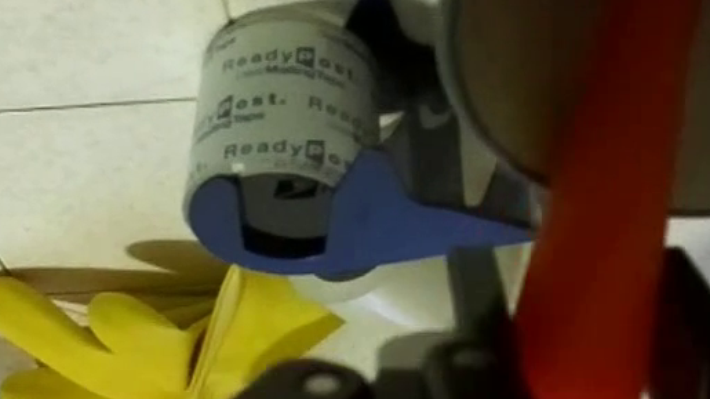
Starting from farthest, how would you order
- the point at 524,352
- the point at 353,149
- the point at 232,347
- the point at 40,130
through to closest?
the point at 232,347 > the point at 40,130 > the point at 353,149 > the point at 524,352

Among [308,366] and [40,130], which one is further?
[40,130]

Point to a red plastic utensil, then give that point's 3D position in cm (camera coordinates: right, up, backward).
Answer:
[630,80], at (4.4, 1.9, -16.0)

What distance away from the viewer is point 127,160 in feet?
1.072

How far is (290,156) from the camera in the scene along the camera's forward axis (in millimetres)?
245

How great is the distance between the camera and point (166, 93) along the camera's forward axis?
11.81 inches

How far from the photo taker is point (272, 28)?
0.268 m

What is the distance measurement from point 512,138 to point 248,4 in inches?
5.06

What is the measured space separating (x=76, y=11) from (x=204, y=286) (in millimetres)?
146

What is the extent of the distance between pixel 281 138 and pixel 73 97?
0.085 meters

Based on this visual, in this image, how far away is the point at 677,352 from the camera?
5.85 inches

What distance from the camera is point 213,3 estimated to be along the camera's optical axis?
0.890 feet

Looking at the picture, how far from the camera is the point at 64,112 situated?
0.307 meters

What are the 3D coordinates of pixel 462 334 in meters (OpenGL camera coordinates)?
(0.014, -0.018, -0.135)

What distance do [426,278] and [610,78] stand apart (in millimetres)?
141

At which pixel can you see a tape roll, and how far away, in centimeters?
(287,102), 25.3 centimeters

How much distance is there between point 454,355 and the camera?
126 mm

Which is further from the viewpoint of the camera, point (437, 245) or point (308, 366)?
point (437, 245)

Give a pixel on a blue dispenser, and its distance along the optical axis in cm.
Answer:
[392,218], 25.5 cm

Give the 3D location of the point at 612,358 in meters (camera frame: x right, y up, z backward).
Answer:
(0.038, -0.023, -0.147)
